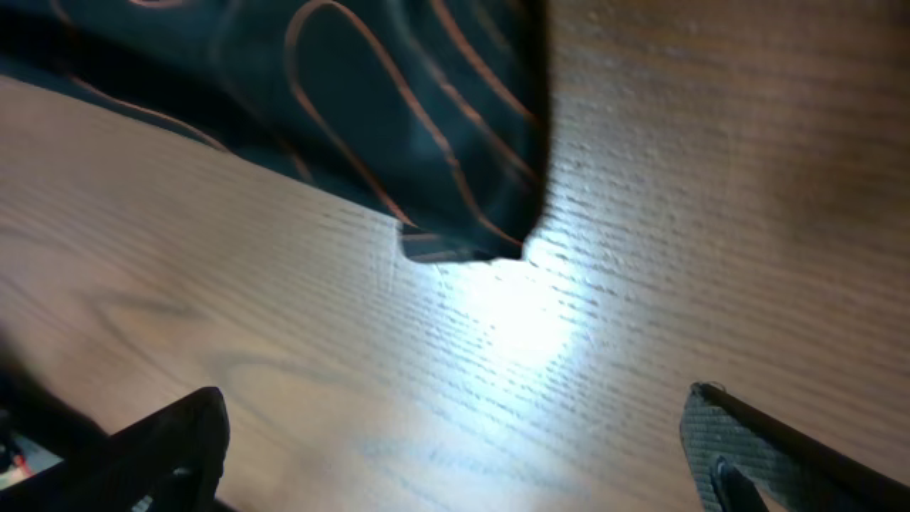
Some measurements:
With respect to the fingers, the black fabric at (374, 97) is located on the left.
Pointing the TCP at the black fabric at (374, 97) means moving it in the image up.
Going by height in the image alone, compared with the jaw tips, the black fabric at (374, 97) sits higher.
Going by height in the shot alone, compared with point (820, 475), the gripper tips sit higher.
